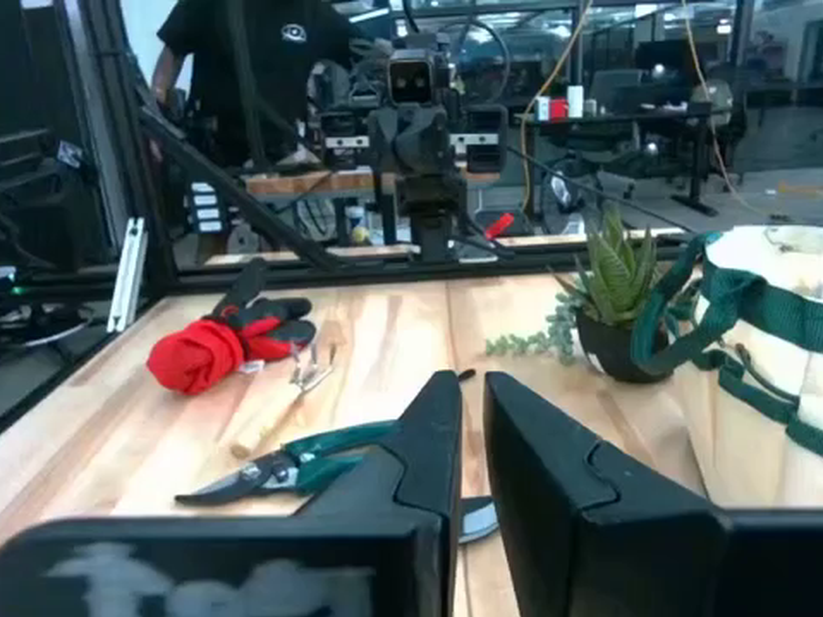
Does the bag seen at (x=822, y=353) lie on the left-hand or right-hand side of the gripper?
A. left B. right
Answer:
B
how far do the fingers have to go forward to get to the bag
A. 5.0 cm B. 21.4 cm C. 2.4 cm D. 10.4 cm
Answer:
D
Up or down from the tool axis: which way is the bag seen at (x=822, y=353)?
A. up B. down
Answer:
B
